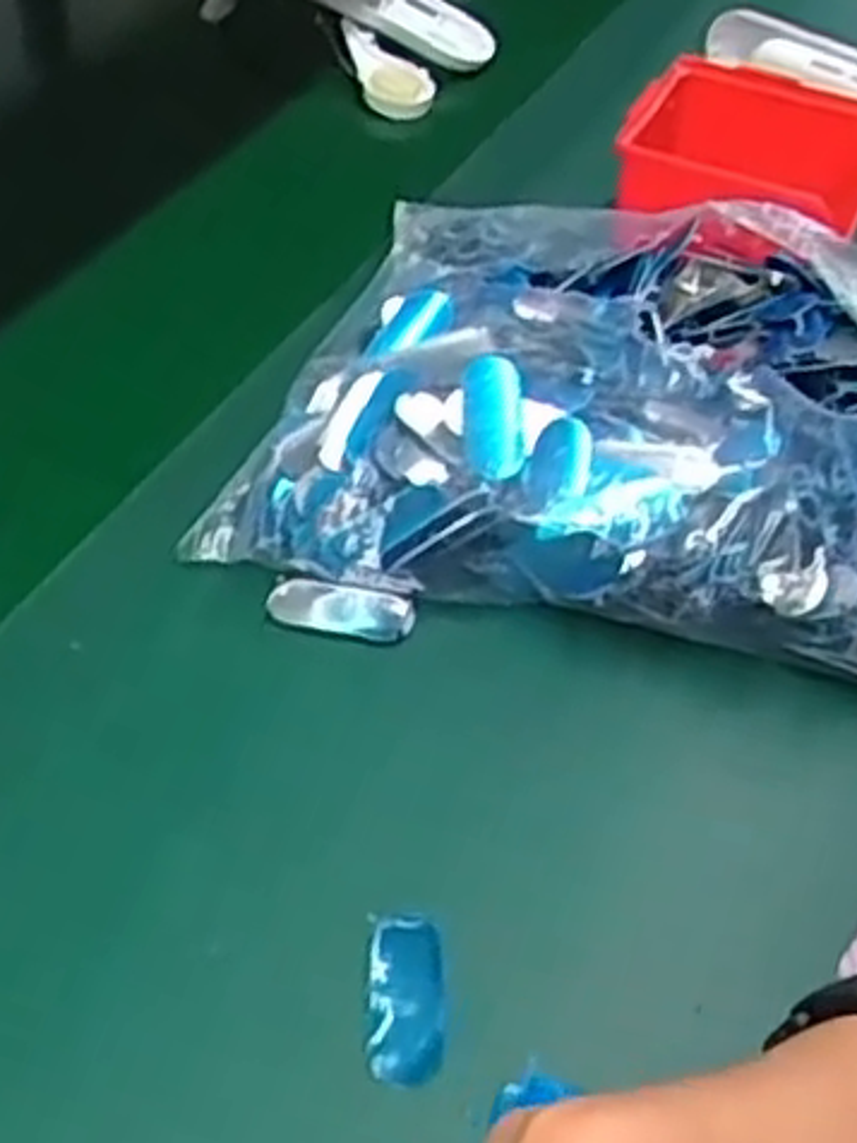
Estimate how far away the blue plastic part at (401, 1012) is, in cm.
46.1
